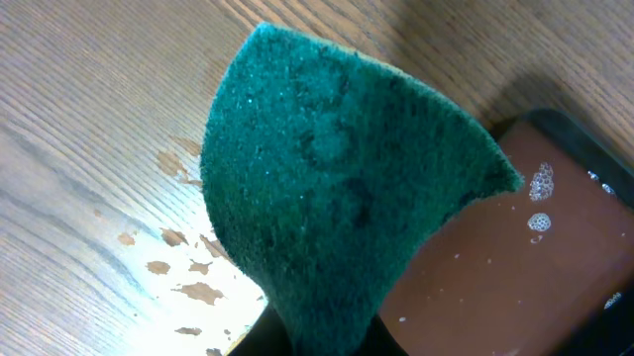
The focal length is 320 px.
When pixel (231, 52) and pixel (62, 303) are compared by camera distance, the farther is pixel (62, 303).
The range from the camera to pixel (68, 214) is 11.3 inches.
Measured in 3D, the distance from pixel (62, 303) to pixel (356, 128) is 14.7 inches.
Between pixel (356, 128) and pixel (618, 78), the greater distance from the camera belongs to pixel (618, 78).
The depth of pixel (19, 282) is 11.9 inches.
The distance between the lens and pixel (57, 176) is 11.1 inches.
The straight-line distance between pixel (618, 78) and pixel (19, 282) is 21.6 inches.
